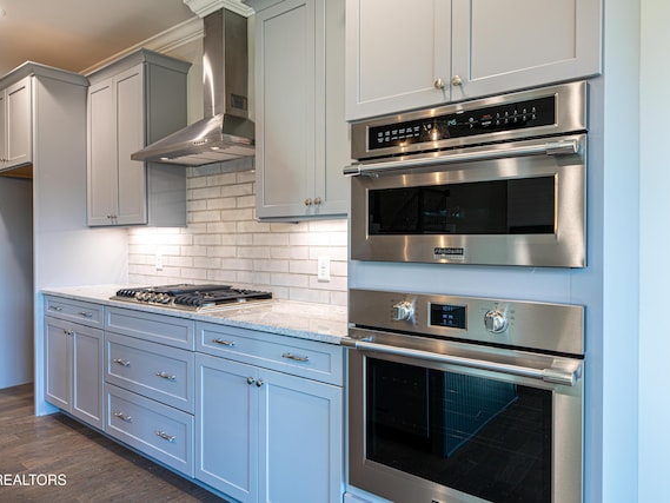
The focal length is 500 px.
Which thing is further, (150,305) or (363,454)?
(150,305)

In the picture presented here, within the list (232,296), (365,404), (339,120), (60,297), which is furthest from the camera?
(60,297)

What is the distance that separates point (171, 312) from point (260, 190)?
2.59ft

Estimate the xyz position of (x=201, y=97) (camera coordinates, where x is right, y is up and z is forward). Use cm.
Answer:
(-94, 109, 353)

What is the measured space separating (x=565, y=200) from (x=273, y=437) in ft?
4.91

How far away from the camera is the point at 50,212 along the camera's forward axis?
3.76 m

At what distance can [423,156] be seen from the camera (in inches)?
62.8

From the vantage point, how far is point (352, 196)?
1.81 metres

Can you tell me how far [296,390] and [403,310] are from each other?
0.65 m

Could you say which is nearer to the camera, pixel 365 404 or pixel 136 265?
pixel 365 404

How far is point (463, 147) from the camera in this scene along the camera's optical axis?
150 cm

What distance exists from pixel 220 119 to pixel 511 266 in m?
1.90

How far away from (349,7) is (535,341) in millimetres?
1304

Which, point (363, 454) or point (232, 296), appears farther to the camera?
point (232, 296)

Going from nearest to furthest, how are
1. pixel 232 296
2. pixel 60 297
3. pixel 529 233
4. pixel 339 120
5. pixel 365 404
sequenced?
pixel 529 233, pixel 365 404, pixel 339 120, pixel 232 296, pixel 60 297

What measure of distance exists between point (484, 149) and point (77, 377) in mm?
3176

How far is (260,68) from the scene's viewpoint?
2.54 m

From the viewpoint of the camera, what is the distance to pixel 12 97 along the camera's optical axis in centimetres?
392

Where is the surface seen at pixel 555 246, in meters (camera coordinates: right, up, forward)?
(0.58, 0.01, 1.32)

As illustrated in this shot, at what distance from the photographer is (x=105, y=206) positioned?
377 centimetres

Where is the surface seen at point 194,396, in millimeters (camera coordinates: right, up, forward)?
(-698, -721, 2491)

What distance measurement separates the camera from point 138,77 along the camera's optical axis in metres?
3.43

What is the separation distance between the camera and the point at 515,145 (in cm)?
140
